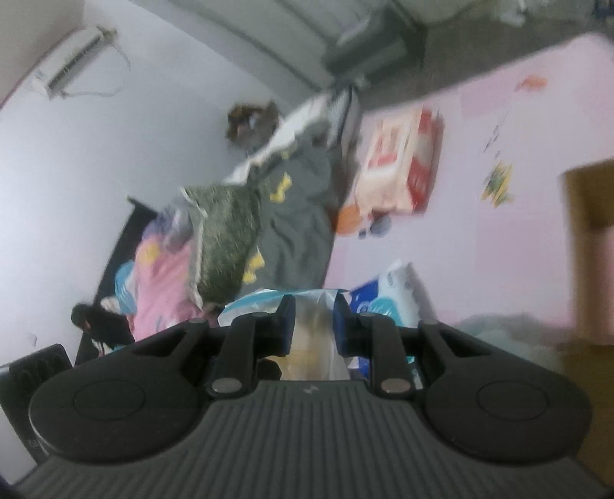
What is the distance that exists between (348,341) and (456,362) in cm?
3.7

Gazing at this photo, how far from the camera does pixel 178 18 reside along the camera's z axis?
1.79m

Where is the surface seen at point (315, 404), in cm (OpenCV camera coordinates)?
(0.1, 3.5, 5.3)

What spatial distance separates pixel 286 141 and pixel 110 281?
195.9 centimetres

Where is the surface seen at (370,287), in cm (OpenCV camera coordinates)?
(7.2, 6.1, 34.4)

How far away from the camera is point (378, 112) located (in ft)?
1.94

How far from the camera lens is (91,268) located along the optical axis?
5.898 ft

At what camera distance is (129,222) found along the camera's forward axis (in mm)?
1998

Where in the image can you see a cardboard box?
(591, 246)

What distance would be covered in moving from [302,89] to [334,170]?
236.2 cm

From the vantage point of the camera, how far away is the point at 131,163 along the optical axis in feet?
6.75

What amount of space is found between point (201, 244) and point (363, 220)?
0.42 meters

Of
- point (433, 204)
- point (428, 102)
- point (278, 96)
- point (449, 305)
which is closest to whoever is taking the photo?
point (449, 305)

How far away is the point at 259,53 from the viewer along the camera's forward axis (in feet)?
7.32

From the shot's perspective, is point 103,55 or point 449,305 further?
point 103,55

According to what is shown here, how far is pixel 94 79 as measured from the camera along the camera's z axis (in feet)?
5.86

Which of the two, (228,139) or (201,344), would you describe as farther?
(228,139)

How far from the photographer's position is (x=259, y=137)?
2.50 meters
